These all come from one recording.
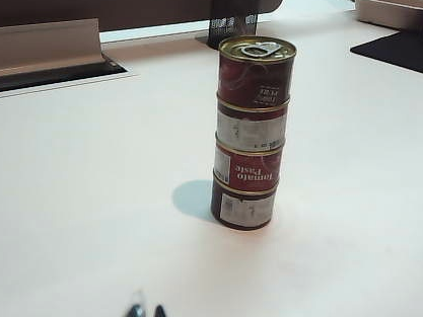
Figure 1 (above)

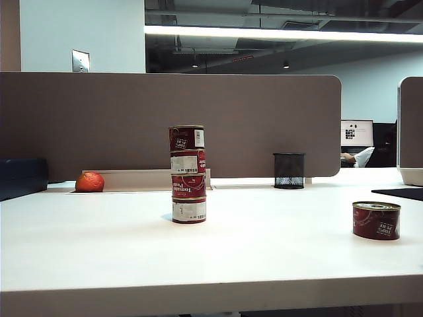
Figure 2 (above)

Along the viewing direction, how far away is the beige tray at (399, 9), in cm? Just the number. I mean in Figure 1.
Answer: 93.5
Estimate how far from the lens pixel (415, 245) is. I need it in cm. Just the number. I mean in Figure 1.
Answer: 37.4
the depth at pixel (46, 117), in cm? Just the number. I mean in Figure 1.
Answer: 51.6
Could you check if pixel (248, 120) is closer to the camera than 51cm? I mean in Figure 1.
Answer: Yes
